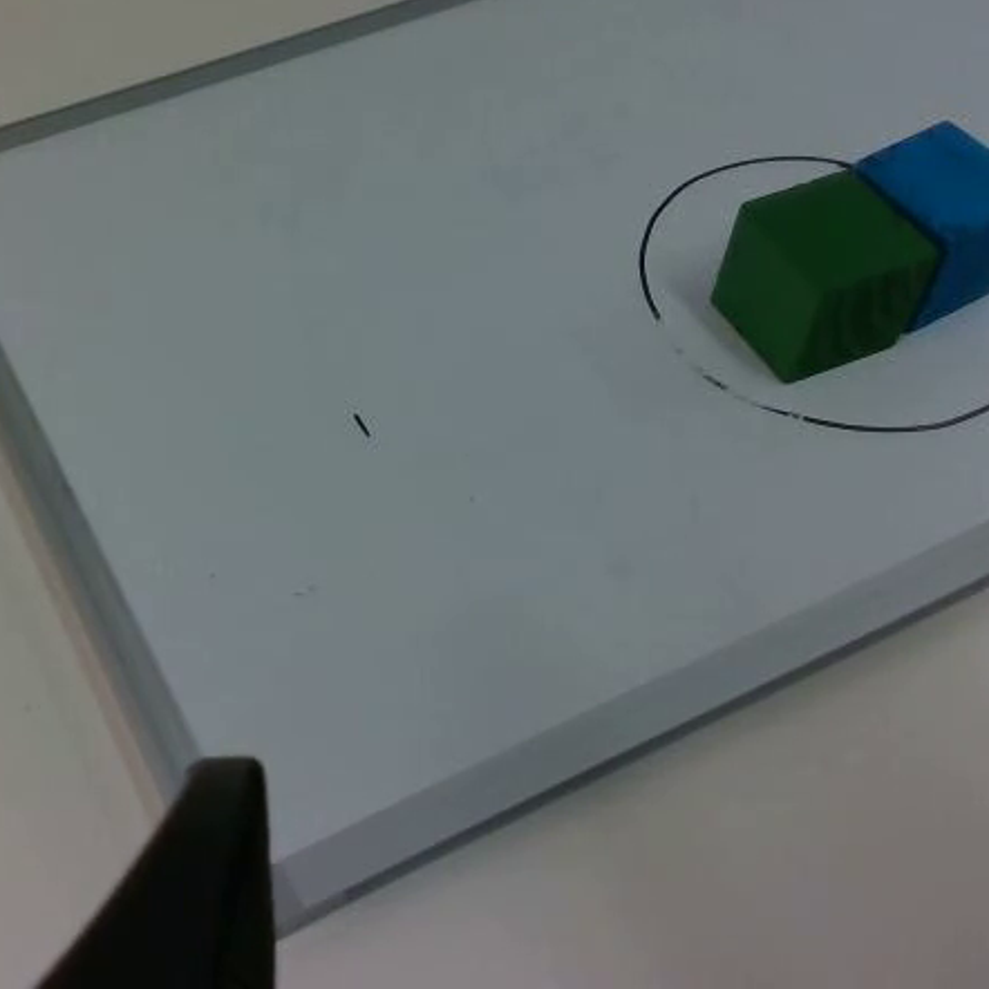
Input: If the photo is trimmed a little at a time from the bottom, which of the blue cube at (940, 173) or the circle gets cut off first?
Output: the circle
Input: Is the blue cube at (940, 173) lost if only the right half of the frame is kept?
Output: no
